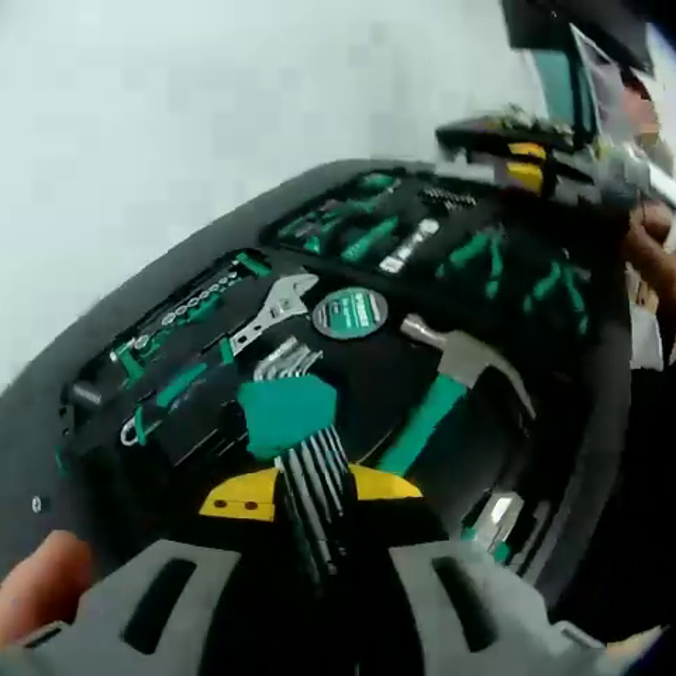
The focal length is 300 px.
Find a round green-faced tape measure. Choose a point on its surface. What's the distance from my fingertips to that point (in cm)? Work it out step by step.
Where the fingertips would meet: pixel (302, 453), depth ≈ 12.4 cm
Round green-faced tape measure: pixel (351, 313), depth ≈ 21.5 cm
Forward = object depth − fingertip depth = 21.5 − 12.4 = 9.1 cm
Right of the fingertips ≈ 3.4 cm
Down from the fingertips ≈ -6.8 cm
Total distance = √(forward² + right² + down²) = √(9.1² + 3.4² + (-6.8)²) = 11.9 cm
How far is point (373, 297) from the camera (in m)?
0.223
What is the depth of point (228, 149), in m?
0.514
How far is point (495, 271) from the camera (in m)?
0.220
